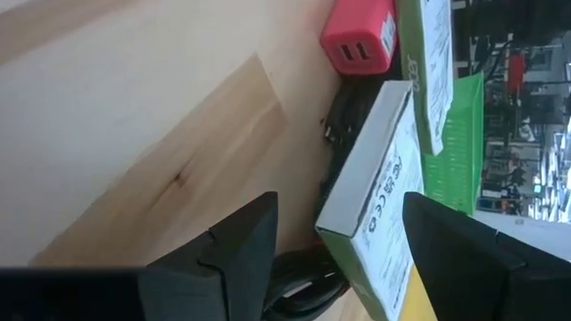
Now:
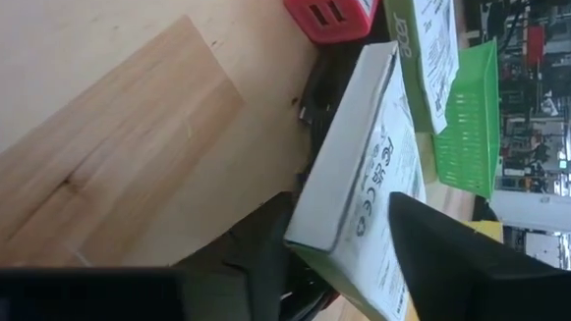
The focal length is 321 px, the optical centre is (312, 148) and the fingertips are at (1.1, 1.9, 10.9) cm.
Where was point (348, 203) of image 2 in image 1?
[366, 203]
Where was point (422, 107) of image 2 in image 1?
[423, 133]
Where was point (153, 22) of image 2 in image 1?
[235, 57]
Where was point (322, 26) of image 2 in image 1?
[348, 61]
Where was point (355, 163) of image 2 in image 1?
[373, 174]
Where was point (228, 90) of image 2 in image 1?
[278, 112]
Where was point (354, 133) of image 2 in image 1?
[373, 152]
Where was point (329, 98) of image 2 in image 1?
[351, 121]
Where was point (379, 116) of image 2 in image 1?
[394, 139]
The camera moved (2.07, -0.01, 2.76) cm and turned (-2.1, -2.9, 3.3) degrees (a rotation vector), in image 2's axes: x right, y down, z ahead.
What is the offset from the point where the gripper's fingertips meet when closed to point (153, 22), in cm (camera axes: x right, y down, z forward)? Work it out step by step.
In image 1: (235, 57)
Lens distortion: small
With the camera's turn undone = (235, 57) rotated by (2.1, 2.9, -3.3) degrees = (246, 49)
Shift in x = 246 - 153 = 93 px
Pixels from centre = 246 - 312 = -66 px
Depth = (focal length * move right - pixels from centre * move ahead) / shift = (321 * 2.07 - (-66) * 2.76) / 93 = (664.47 - (-182.16)) / 93 = 846.63 / 93 = 9.1 cm
Right of the camera = (x - centre x) * depth / focal length = (153 - 312) * 9.1 / 321 = -4.5 cm
Down from the camera = (y - centre y) * depth / focal length = (22 - 148) * 9.1 / 321 = -3.6 cm
Offset = (right, down, depth) - fingertips = (-4.5, -3.6, 9.1) - (1.1, 1.9, 10.9) = (-5.6, -5.5, -1.8) cm
Would closing now pinch that exact spot? no
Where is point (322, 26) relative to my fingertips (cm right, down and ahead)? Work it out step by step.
In image 1: (348, 61)
Lens distortion: small
With the camera's turn undone = (348, 61) rotated by (2.1, 2.9, -3.3) degrees = (360, 45)
Shift in x = 360 - 322 = 38 px
Pixels from centre = 360 - 312 = 48 px
Depth = (focal length * move right - pixels from centre * move ahead) / shift = (321 * 2.07 - 48 * 2.76) / 38 = (664.47 - 132.48) / 38 = 531.99 / 38 = 14.0 cm
Right of the camera = (x - centre x) * depth / focal length = (322 - 312) * 14.0 / 321 = 0.4 cm
Down from the camera = (y - centre y) * depth / focal length = (26 - 148) * 14.0 / 321 = -5.3 cm
Offset = (right, down, depth) - fingertips = (0.4, -5.3, 14.0) - (1.1, 1.9, 10.9) = (-0.7, -7.2, 3.1) cm
Would closing now pinch that exact spot? no
